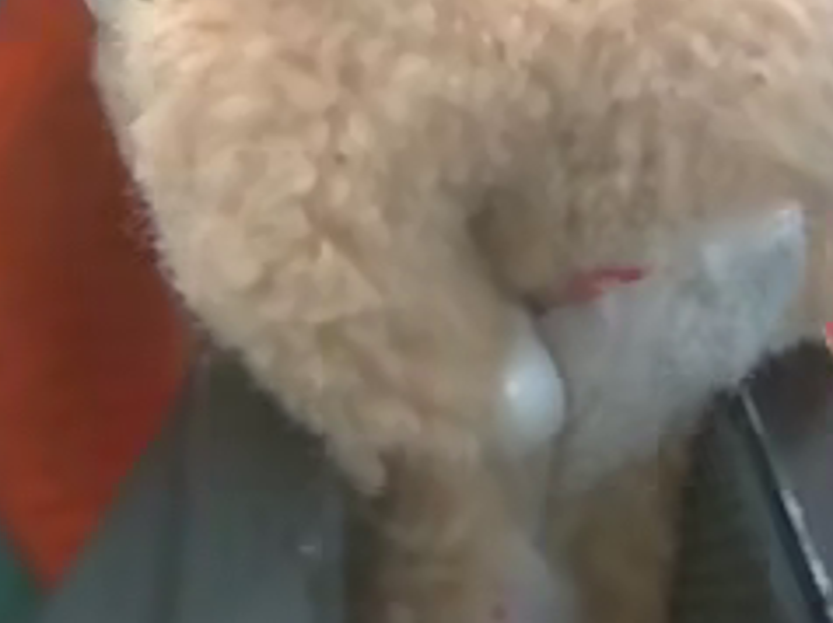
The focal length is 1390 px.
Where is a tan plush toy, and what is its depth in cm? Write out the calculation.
Location: (505, 61)
Edge pixels: (116, 122), (751, 363)
Span in pixels = sqrt((751 - 116)^2 + (363 - 122)^2) = 679 px
True span: about 3.6 cm
Depth = focal length * true span / span in pixels = 1390 * 3.6 / 679 = 7.4 cm
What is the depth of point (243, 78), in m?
0.070
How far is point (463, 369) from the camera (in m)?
0.069
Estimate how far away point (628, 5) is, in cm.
6.8
